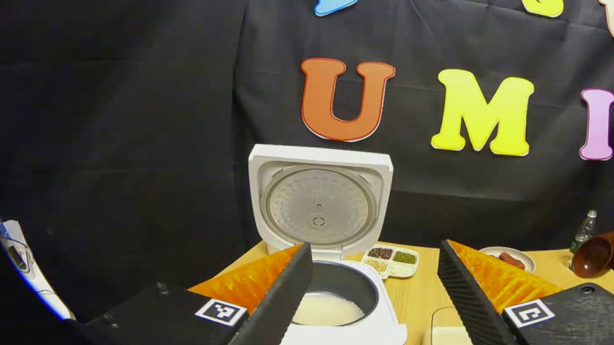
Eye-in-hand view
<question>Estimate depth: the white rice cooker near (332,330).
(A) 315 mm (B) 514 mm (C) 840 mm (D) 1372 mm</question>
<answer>A</answer>
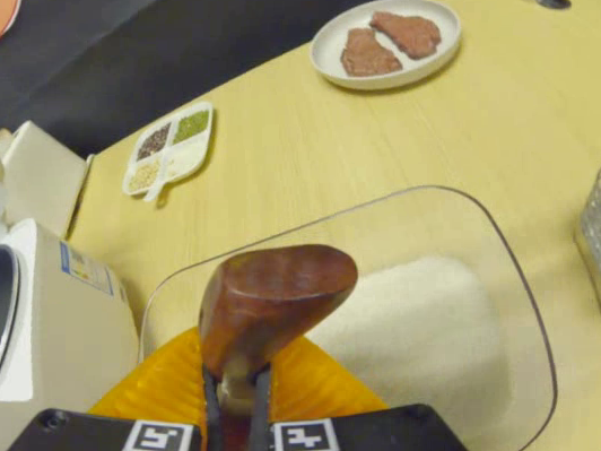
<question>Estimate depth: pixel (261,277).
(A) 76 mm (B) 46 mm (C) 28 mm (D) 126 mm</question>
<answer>A</answer>
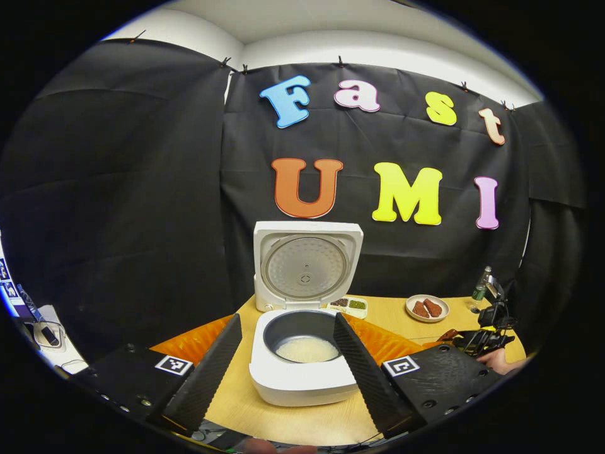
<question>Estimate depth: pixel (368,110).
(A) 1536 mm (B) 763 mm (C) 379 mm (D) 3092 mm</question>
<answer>B</answer>
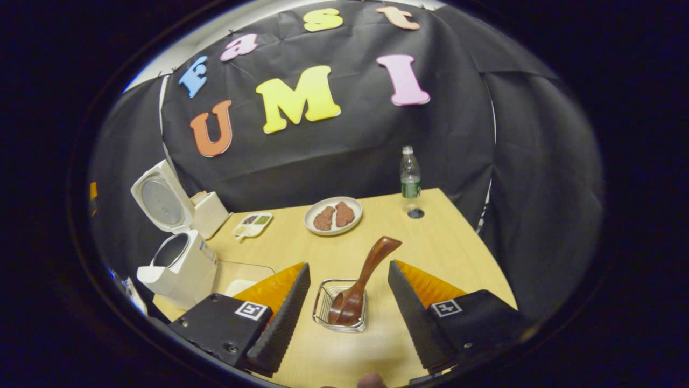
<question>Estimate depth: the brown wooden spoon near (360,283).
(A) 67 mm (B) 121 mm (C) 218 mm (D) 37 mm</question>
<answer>C</answer>
